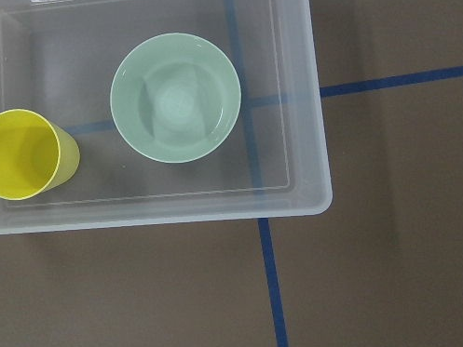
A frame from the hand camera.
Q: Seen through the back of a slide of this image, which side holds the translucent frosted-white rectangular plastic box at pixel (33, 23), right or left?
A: Right.
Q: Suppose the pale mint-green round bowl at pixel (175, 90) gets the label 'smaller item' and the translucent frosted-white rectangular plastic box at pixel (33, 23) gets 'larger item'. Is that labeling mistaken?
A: No.
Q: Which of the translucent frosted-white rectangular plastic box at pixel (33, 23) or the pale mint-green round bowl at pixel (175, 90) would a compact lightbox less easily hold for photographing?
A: The translucent frosted-white rectangular plastic box.
